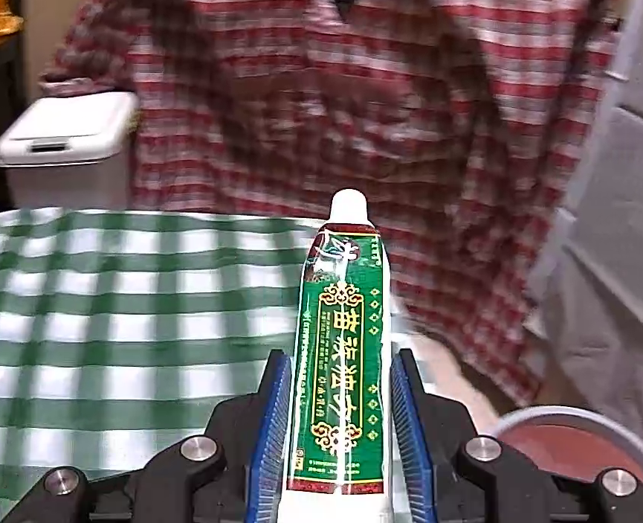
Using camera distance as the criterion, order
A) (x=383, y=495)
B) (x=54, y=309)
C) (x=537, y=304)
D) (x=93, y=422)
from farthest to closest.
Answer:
(x=537, y=304) → (x=54, y=309) → (x=93, y=422) → (x=383, y=495)

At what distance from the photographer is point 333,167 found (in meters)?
0.75

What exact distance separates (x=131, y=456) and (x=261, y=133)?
23.37 inches

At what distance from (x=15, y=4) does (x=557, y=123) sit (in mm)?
862

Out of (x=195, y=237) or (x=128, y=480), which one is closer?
(x=128, y=480)

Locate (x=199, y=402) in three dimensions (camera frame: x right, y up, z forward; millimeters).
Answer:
(-89, -102, 313)

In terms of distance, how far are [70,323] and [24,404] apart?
87mm

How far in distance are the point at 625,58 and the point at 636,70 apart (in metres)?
0.02

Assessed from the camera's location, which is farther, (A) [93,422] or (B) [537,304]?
(B) [537,304]

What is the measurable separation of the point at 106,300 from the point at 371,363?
32.4 centimetres

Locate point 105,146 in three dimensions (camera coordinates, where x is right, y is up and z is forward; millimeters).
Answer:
(-293, 152, 558)

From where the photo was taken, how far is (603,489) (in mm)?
62

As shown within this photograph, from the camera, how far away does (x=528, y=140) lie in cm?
50.3

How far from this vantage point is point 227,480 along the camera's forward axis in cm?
7.4

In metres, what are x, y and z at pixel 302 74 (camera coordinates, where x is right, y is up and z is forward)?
(-0.031, 0.288, 0.667)

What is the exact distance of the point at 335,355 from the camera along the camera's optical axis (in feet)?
0.41

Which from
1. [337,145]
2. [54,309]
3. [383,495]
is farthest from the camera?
[337,145]

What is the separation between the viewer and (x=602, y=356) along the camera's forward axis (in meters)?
0.46

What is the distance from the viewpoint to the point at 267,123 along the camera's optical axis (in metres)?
0.73

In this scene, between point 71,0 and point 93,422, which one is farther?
point 71,0

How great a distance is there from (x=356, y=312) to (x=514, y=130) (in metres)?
0.47

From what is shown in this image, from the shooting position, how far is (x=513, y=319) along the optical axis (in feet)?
2.08

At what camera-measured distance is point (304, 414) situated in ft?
0.38
